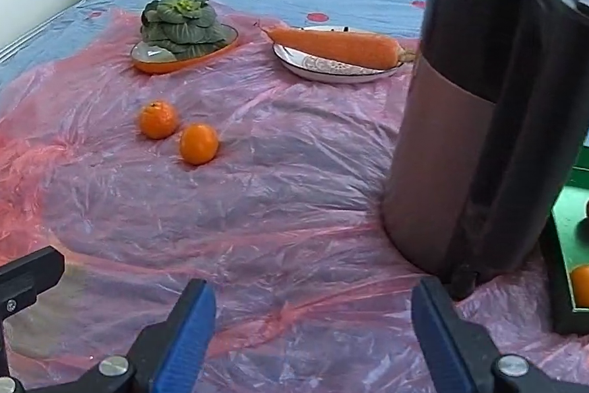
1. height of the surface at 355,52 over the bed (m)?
0.026 meters
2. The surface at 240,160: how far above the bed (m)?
0.000 meters
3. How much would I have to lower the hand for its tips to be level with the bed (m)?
0.137 meters
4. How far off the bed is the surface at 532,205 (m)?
0.130 meters
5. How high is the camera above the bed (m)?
0.251 meters
